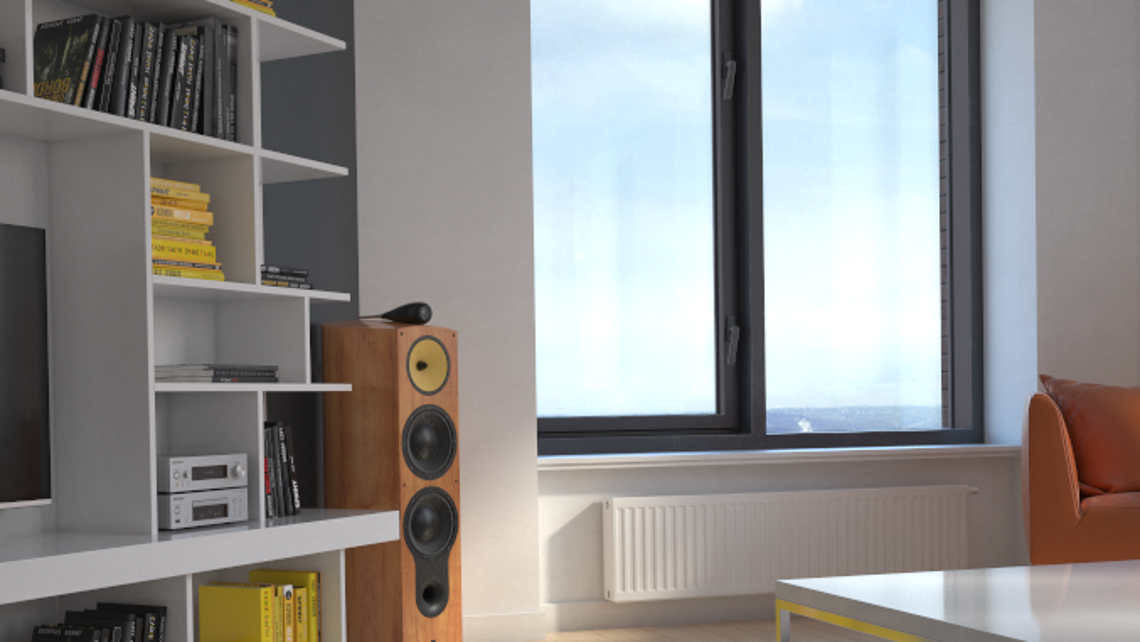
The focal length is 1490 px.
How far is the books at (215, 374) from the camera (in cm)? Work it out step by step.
Endpoints: (154, 371), (278, 374)
True size ≈ 32.2 cm
Apparent size = √((278 - 154)² + (374 - 371)²) = 124 px
Depth = focal length · true size / apparent size = 1490 · 32.2 / 124 = 386.9 cm
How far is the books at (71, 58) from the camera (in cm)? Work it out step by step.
Endpoints: (91, 13), (69, 104)
True size ≈ 21.2 cm
Apparent size = √((91 - 69)² + (104 - 13)²) = 94 px
Depth = focal length · true size / apparent size = 1490 · 21.2 / 94 = 336.0 cm
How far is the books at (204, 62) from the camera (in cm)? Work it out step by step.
Endpoints: (207, 17), (206, 135)
True size ≈ 30.0 cm
Apparent size = √((207 - 206)² + (135 - 17)²) = 118 px
Depth = focal length · true size / apparent size = 1490 · 30.0 / 118 = 378.8 cm
